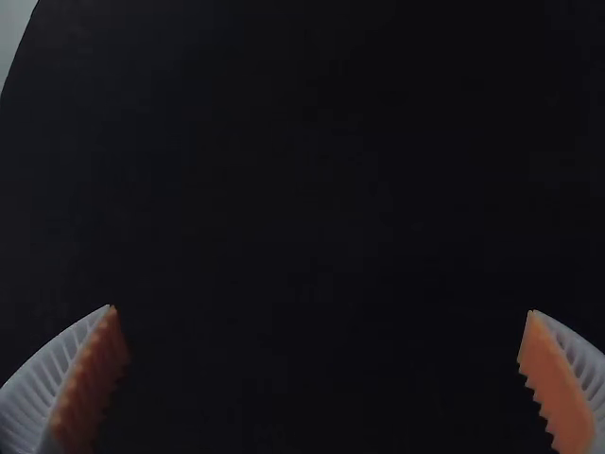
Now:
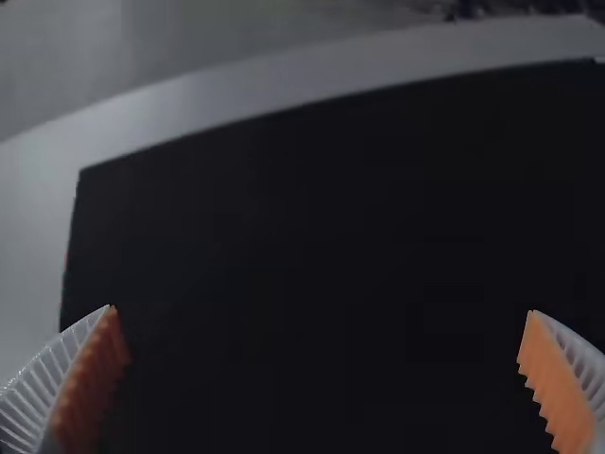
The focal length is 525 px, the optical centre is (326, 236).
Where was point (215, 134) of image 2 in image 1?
out of view
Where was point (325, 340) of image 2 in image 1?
[390, 63]
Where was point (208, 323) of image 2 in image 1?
[219, 36]
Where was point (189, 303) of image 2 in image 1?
[195, 16]
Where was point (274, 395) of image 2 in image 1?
[312, 127]
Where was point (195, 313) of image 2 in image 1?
[201, 27]
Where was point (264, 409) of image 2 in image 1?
[295, 146]
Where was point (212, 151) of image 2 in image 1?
out of view
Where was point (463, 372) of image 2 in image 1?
[580, 135]
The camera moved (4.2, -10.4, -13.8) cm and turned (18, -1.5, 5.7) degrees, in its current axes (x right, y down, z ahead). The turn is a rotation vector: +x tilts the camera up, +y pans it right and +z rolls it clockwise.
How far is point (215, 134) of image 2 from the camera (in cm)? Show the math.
Same point in image 1: out of view, so can't triangulate
Depth ≈ 71.6 cm
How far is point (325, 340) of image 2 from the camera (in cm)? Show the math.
Same point in image 1: (390, 63)
Lens distortion: too large to triangulate
Depth ≈ 45.9 cm
